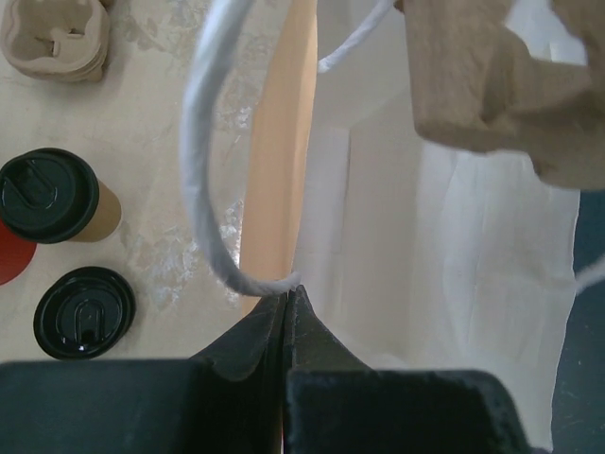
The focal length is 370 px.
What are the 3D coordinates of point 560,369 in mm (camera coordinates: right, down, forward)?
(290, 161, 420)

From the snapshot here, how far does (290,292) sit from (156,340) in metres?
0.339

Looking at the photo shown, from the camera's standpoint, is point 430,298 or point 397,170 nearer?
point 430,298

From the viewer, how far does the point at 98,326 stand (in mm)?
379

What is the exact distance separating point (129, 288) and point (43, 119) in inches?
9.36

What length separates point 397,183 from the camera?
45.4 cm

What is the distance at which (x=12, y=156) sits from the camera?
43.2 cm

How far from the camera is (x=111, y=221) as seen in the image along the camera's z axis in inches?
15.68

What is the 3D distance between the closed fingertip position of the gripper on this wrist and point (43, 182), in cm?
29.6

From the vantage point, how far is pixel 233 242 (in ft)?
1.409

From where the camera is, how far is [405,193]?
452mm

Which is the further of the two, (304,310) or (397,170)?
(397,170)

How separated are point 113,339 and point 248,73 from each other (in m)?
0.348

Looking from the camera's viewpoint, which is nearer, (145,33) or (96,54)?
(96,54)

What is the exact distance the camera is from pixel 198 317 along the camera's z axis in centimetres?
41.4

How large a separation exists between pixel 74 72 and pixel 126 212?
161 mm

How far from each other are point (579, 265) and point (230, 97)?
0.478 meters

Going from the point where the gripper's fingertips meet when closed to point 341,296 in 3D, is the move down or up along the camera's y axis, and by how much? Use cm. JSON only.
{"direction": "down", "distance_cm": 5.3}

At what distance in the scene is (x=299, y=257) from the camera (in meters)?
0.433

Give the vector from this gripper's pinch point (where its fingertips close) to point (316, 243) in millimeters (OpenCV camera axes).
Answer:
(17, -8, 288)

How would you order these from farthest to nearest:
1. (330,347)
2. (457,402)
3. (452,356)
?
(452,356), (330,347), (457,402)

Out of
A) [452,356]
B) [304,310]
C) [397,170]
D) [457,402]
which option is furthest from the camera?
[397,170]

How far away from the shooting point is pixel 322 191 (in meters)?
0.449

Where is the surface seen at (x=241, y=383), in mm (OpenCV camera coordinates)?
(-8, 18, 44)

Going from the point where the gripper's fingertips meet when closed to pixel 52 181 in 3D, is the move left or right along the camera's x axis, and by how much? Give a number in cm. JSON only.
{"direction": "left", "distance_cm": 22.1}

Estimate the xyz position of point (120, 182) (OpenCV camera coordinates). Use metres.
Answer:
(-0.224, -0.057, 0.435)

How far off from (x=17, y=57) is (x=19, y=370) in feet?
1.654
